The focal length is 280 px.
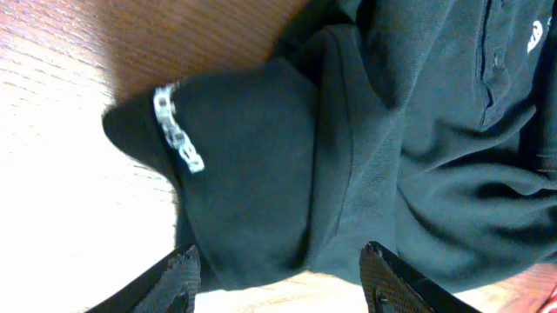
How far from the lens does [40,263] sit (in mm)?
132

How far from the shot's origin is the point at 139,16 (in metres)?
0.116

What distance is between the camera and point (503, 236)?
262 mm

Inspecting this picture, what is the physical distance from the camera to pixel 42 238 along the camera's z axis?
0.423 feet

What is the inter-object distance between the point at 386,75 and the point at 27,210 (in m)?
0.171

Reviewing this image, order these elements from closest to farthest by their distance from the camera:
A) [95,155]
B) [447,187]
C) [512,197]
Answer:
[95,155] < [447,187] < [512,197]

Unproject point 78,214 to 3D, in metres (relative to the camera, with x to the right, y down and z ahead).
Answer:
(-0.095, 0.027, 0.131)

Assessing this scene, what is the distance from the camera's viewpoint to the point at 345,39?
0.414ft

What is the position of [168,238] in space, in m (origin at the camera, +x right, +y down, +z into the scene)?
(-0.062, 0.045, 0.156)

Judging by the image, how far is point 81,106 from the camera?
0.118 meters

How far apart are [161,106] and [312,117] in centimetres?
6.6

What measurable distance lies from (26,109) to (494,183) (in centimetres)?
30.7

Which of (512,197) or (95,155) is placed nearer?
(95,155)

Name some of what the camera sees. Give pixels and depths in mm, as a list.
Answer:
- cloth (418,156): 189 mm
- button placket (492,61): 190 mm

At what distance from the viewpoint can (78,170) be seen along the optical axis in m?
0.125

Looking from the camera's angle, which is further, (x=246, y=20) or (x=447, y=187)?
(x=447, y=187)

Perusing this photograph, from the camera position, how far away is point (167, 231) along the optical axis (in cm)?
15.4

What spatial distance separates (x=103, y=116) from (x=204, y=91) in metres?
0.047
